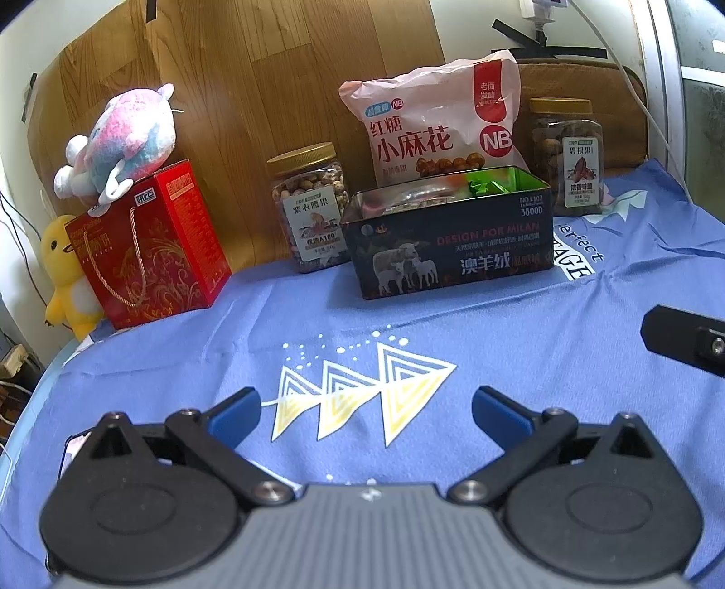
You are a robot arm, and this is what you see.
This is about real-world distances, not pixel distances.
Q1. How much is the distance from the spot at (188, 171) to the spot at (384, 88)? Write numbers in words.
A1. Twenty-nine centimetres.

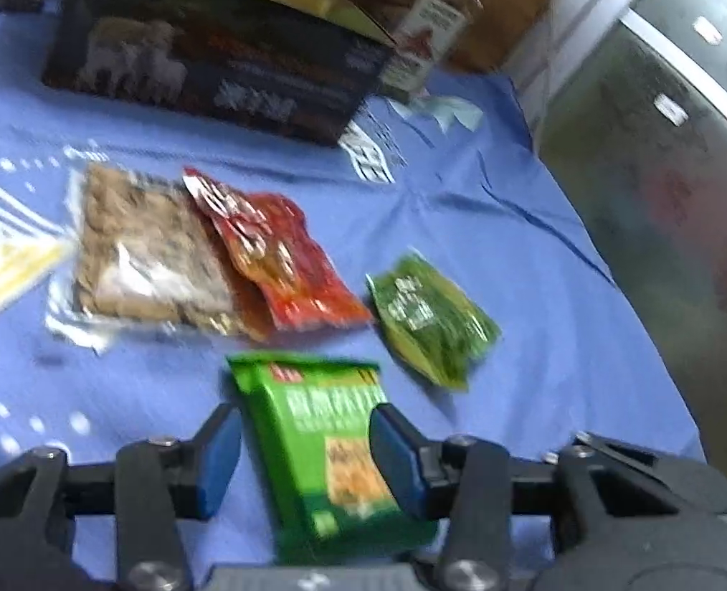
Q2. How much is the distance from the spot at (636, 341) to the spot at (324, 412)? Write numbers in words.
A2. Thirty-nine centimetres.

